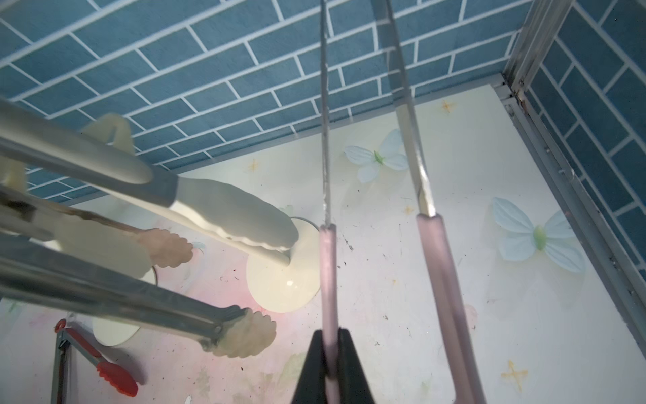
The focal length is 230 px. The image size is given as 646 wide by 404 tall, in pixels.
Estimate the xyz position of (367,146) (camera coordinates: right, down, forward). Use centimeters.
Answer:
(7.8, -11.0, 42.4)

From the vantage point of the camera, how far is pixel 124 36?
32.9 cm

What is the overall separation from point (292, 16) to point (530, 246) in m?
0.43

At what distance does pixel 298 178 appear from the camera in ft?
1.44

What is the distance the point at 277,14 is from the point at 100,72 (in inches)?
12.05

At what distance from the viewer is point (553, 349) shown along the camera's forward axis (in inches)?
9.90

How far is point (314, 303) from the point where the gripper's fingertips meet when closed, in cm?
25.6

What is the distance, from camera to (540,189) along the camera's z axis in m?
0.32

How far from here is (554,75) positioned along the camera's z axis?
1.173 ft

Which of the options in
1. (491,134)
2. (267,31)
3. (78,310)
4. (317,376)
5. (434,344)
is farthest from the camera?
(491,134)

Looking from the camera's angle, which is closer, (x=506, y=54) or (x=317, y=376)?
(x=317, y=376)

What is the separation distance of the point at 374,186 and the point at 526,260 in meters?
0.22

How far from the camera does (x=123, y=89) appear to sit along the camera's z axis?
1.289 ft

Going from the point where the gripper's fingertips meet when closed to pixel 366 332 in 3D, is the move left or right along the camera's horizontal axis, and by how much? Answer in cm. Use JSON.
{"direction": "right", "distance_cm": 5.4}

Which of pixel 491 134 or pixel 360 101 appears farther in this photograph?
pixel 360 101

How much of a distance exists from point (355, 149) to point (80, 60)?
454 mm

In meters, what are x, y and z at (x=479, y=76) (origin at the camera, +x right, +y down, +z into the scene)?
(0.278, -0.224, 0.410)

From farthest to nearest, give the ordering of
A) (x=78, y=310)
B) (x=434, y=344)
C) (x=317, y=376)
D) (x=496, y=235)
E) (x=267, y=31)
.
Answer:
(x=267, y=31) > (x=496, y=235) > (x=434, y=344) > (x=78, y=310) > (x=317, y=376)

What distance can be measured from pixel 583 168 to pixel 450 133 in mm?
194

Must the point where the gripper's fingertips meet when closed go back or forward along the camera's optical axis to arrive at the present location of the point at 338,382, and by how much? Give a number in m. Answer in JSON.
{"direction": "back", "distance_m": 0.020}

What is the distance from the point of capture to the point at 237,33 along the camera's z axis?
332mm

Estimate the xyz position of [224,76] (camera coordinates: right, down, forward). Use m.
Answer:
(-0.175, -0.213, 0.390)

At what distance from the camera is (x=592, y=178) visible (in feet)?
1.09

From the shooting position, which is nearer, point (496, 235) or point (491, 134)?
point (496, 235)

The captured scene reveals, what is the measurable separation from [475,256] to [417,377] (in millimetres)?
163

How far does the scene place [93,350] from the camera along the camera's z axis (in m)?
0.40

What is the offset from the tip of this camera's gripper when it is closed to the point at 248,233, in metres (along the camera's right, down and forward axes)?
(-0.050, -0.037, 0.049)
